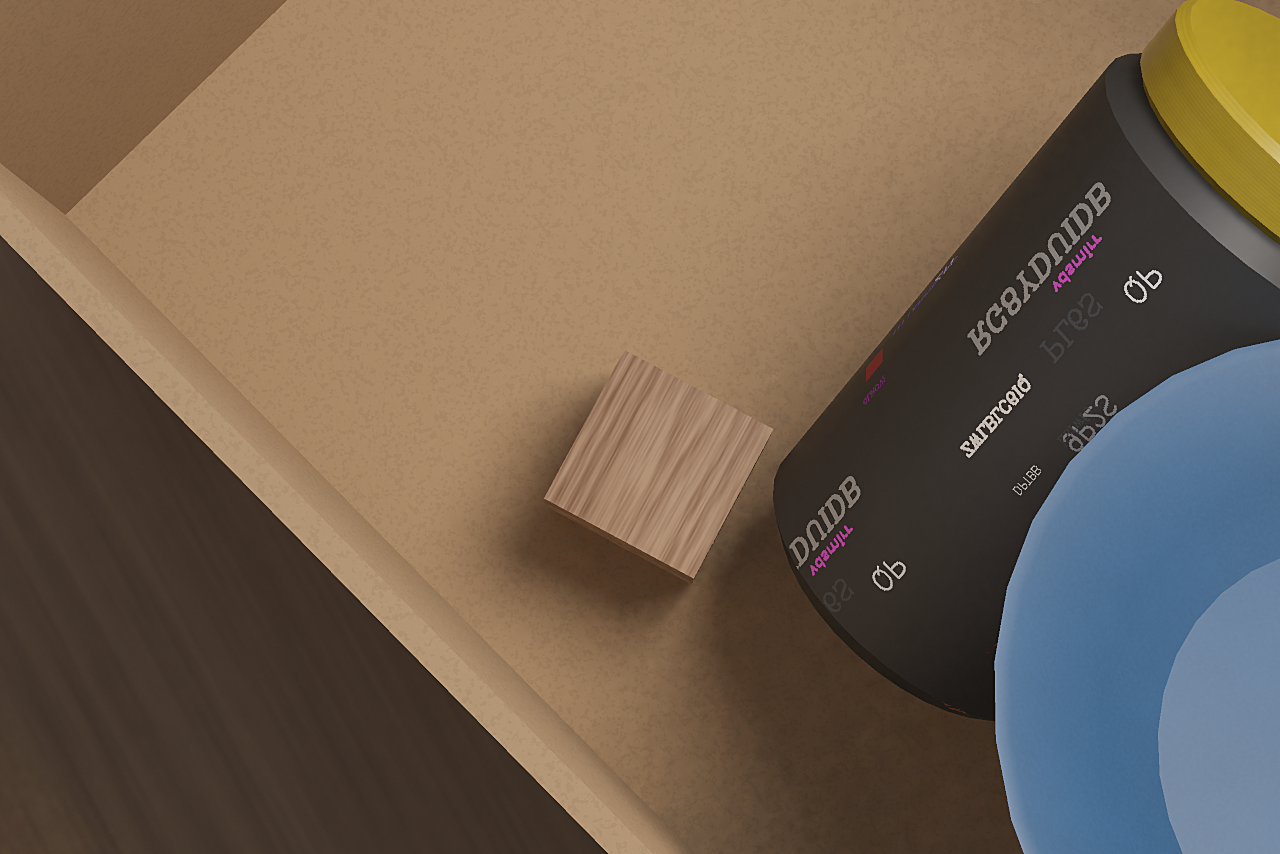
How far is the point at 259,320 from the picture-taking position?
0.677m

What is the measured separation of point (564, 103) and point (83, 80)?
0.122m

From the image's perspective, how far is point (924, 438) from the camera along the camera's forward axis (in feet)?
1.923

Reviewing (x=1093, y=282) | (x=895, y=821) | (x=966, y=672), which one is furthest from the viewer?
(x=895, y=821)

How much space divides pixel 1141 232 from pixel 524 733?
0.155 metres

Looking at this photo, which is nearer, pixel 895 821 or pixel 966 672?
pixel 966 672

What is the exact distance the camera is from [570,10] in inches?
26.91

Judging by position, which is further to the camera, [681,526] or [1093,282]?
[681,526]

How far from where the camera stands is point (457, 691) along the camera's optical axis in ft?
1.650

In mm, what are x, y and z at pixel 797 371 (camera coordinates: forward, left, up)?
(676, -37, 13)

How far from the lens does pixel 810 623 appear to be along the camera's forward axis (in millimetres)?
670

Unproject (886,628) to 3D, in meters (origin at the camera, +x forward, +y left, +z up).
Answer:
(0.598, -0.051, -0.042)

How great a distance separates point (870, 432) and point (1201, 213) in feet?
0.293

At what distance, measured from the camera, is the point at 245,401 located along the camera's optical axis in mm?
656

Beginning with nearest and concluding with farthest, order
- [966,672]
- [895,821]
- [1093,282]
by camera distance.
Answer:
[1093,282] → [966,672] → [895,821]

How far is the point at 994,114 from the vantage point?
0.681 m

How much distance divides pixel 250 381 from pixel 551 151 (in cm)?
8.9

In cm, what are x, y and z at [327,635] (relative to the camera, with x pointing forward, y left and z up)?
(67.4, 7.3, -4.9)

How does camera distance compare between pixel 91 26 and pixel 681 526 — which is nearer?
pixel 91 26

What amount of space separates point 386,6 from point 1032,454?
0.675 feet

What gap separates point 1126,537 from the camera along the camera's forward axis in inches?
20.94

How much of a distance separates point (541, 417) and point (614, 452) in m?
0.043

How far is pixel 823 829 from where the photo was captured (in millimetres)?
666
